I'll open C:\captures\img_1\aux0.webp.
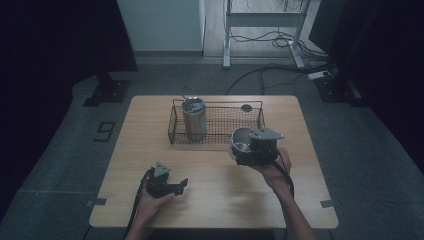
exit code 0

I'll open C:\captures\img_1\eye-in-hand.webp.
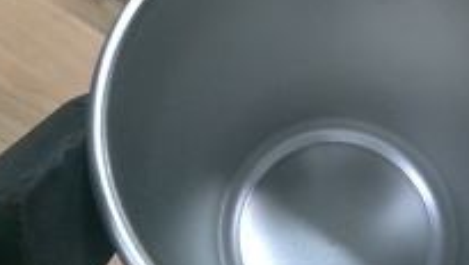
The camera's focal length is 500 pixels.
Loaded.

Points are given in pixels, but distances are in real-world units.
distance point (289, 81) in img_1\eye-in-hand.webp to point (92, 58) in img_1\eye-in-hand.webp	27 centimeters
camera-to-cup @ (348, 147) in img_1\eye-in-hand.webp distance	12 centimeters
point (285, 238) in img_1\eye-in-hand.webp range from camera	11 centimeters
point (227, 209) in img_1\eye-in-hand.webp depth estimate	11 centimeters
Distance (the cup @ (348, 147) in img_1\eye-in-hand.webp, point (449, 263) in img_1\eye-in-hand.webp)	4 centimeters
